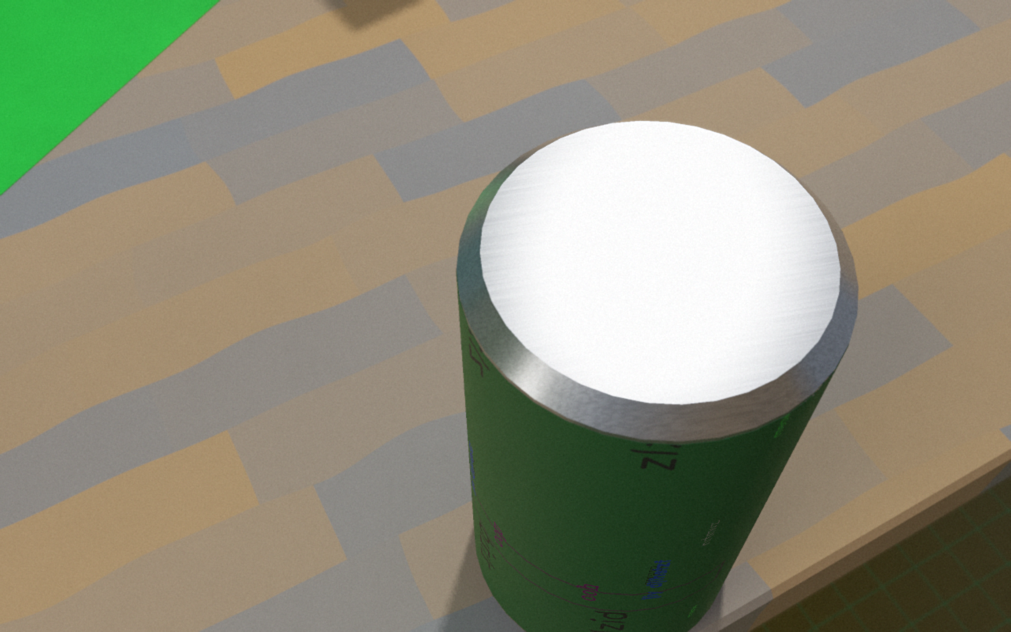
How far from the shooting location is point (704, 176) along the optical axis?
0.553 feet

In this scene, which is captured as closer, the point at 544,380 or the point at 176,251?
the point at 544,380

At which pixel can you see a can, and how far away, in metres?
[639,366], 0.147 metres

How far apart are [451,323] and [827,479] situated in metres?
0.117

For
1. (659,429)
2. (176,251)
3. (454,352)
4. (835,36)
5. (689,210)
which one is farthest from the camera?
(835,36)

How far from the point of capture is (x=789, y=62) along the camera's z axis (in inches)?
14.40

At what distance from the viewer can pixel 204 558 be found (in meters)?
0.257

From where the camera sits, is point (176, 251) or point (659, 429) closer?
point (659, 429)

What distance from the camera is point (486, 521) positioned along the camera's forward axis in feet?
0.697

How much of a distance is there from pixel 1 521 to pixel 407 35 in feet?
0.719

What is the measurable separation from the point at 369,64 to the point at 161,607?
20.7cm

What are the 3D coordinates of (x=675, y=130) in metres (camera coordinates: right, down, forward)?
(0.030, -0.033, 0.175)

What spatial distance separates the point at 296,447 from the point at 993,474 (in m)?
0.198

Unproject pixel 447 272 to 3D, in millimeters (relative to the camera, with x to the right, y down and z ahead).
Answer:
(-18, -14, 310)

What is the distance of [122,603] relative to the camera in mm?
250

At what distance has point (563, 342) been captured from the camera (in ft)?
0.490

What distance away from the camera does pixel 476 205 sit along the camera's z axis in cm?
16.9

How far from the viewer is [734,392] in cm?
14.4
